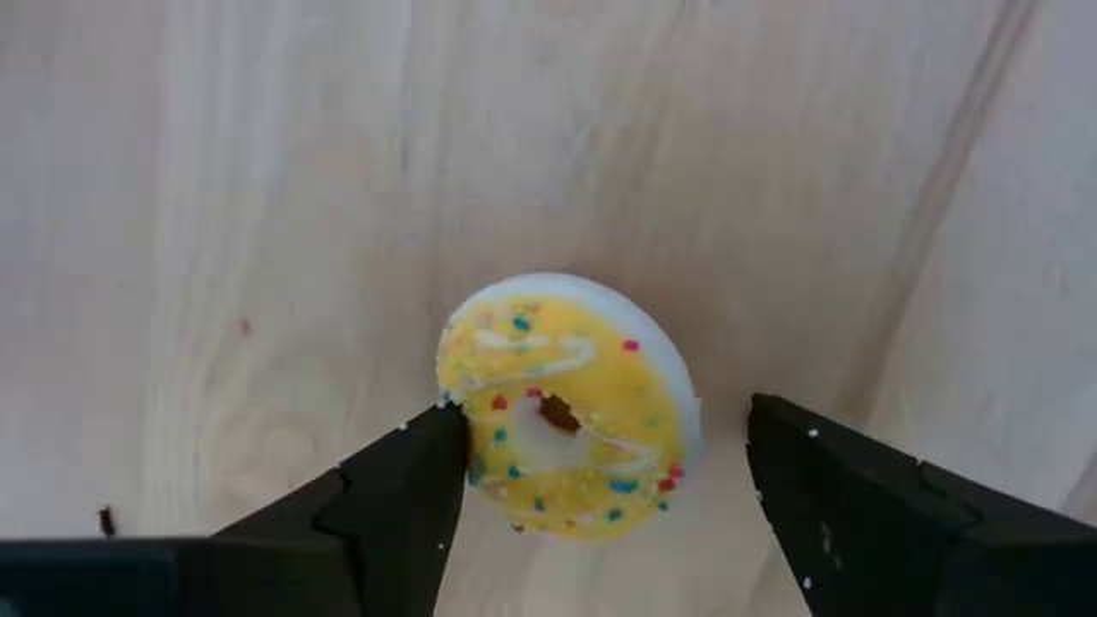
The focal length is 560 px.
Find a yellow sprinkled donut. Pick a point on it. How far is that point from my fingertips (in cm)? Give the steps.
Where the fingertips would meet: pixel (604, 411), depth ≈ 11.0 cm
Yellow sprinkled donut: pixel (566, 407), depth ≈ 9.6 cm
Forward = object depth - fingertip depth = 9.6 - 11.0 = -1.4 cm
Right of the fingertips ≈ -0.8 cm
Down from the fingertips ≈ -0.3 cm
Total distance = sqrt(forward^2 + right^2 + down^2) = sqrt((-1.4)^2 + (-0.8)^2 + (-0.3)^2) = 1.6 cm
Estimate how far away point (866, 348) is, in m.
0.107
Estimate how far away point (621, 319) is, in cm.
9.0
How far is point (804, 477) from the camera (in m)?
0.085
